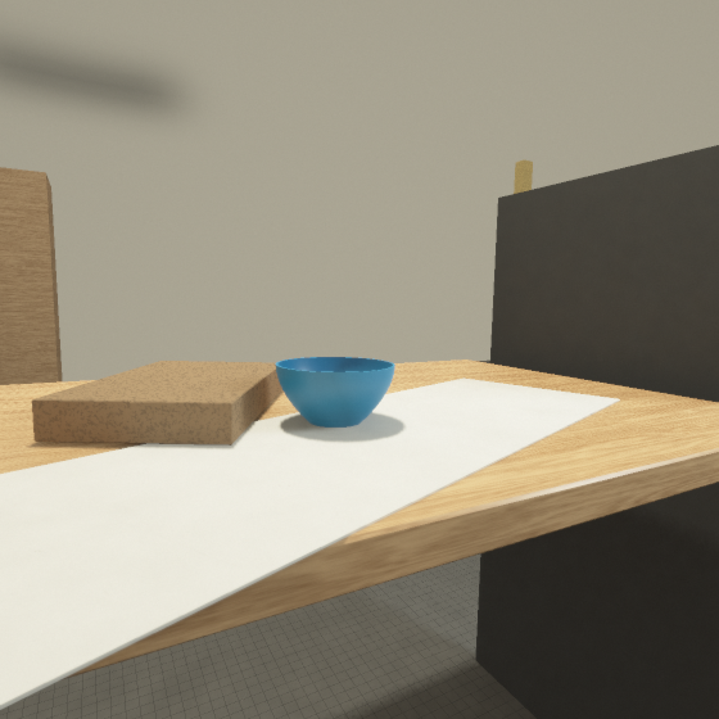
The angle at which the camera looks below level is 7 degrees.
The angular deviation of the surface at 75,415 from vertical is 0 degrees.
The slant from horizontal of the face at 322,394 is 66 degrees.
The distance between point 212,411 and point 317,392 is 8.2 centimetres.
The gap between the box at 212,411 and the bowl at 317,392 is 2.3 centimetres.
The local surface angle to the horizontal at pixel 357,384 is 76 degrees.
